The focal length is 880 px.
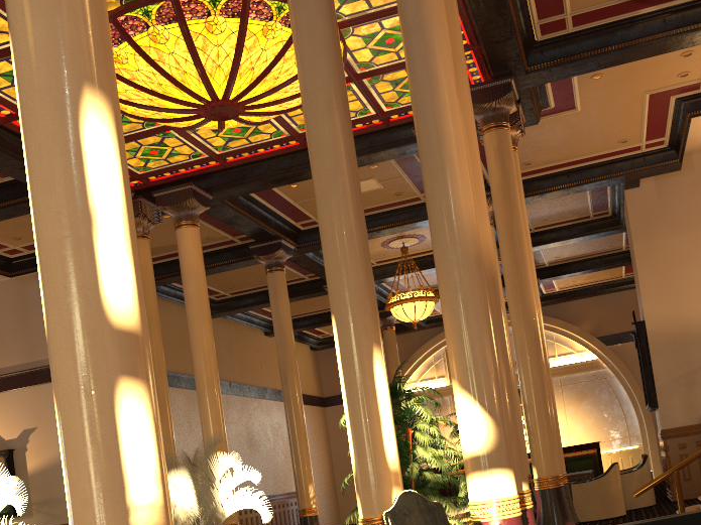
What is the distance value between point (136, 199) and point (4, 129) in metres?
2.38

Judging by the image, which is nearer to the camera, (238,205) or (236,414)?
(238,205)

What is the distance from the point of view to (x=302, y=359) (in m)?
28.2

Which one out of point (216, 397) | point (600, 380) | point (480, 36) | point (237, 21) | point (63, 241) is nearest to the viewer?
point (63, 241)

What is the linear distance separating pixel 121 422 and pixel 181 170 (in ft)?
35.9

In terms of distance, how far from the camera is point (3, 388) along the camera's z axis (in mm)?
17119

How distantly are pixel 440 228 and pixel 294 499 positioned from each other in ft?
65.3

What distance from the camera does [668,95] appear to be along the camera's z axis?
13.4 m

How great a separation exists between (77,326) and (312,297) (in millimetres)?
18598

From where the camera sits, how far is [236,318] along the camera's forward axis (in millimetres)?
23142

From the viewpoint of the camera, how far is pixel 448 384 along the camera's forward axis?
2808 cm

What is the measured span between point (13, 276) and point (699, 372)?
41.5 ft

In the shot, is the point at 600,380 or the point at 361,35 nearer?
the point at 361,35

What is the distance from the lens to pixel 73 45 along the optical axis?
11.1 feet

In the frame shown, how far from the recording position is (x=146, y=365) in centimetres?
319

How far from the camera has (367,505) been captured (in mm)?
6122

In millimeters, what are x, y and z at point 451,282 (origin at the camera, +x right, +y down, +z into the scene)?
(713, 143, 6270)

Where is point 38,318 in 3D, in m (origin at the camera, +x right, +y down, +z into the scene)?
(-5.87, 1.11, 17.19)

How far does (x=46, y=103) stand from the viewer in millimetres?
3311

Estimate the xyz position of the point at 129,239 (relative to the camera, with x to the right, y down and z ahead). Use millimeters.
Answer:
(-793, -72, 3303)

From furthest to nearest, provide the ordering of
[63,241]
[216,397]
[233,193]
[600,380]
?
[600,380], [233,193], [216,397], [63,241]

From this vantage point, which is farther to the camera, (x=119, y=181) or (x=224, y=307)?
(x=224, y=307)

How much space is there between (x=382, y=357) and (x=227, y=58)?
15.0 ft
